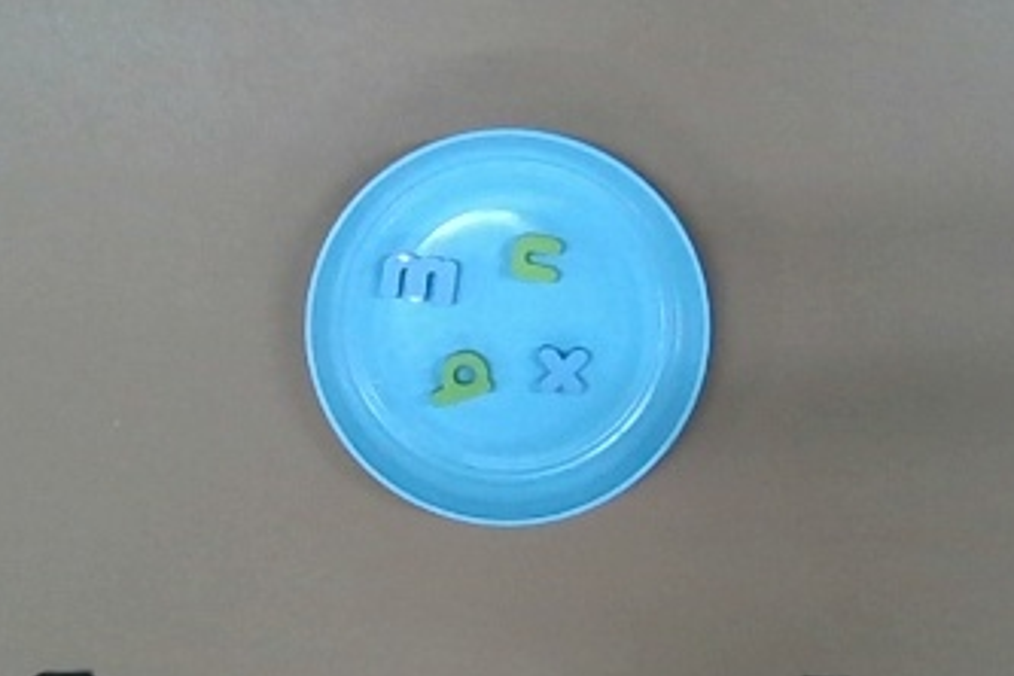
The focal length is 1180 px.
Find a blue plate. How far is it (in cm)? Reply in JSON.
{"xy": [507, 293], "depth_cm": 60.1}
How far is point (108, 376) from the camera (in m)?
0.612
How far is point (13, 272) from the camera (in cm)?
60.3
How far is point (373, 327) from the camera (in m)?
0.602
